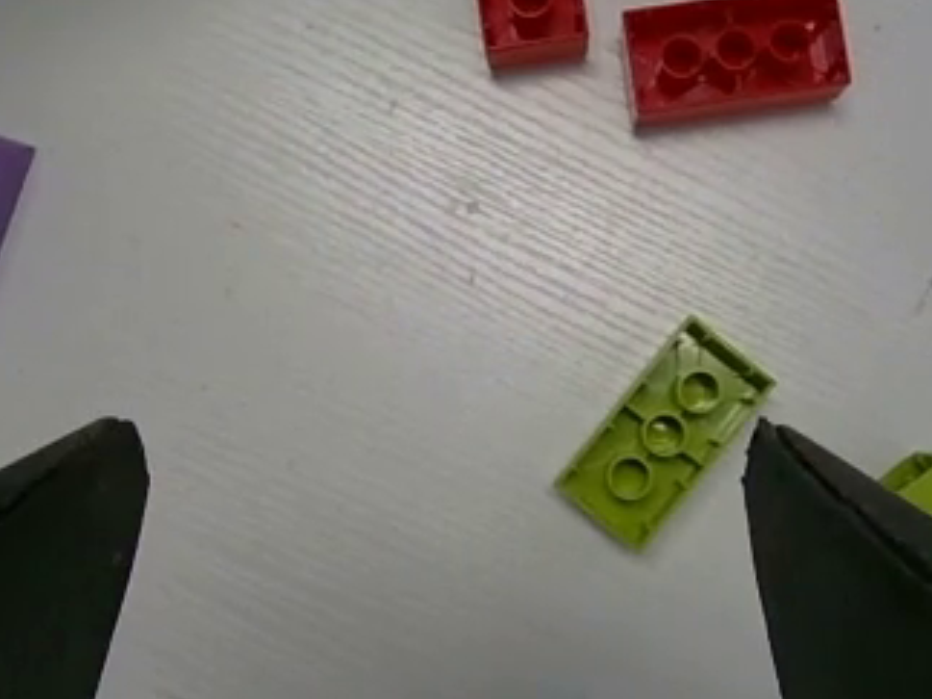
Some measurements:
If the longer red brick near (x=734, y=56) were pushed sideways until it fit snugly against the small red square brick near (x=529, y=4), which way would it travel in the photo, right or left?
left
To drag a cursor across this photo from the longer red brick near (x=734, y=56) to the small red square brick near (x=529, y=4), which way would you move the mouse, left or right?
left
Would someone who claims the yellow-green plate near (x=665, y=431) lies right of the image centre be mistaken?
no
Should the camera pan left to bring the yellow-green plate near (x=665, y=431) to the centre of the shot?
no
